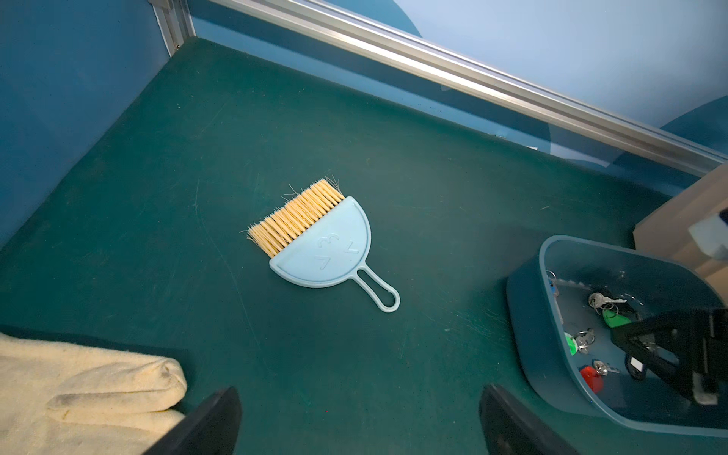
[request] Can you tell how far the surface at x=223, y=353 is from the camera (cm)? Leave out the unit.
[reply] 20.4
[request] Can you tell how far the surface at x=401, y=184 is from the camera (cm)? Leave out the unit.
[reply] 33.1
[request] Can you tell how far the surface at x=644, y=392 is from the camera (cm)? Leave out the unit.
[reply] 27.5
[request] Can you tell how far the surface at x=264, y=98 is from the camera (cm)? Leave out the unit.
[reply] 34.8
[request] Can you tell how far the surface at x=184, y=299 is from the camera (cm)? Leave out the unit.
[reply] 21.5
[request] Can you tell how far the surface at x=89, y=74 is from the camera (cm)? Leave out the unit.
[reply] 27.8
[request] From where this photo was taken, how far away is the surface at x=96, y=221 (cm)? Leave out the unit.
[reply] 22.7
